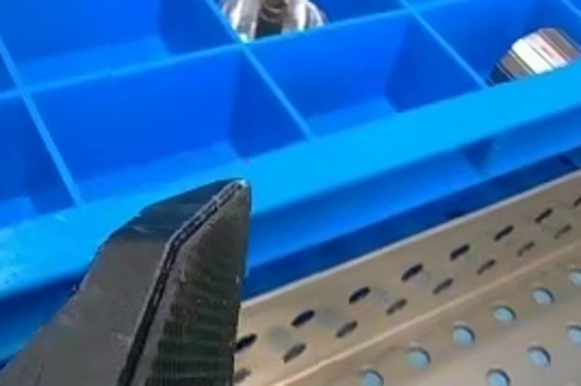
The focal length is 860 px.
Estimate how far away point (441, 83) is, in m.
0.255
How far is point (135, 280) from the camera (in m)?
0.076
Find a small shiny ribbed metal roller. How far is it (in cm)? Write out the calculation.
Pixel: (530, 46)
Edges: (497, 66), (571, 41)
Apparent size = sqrt((571 - 497)**2 + (66 - 41)**2) = 78 px
Physical size ~ 2.5 cm
Depth = focal length * physical size / apparent size = 860 * 2.5 / 78 = 27.6 cm
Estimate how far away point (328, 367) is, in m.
0.205
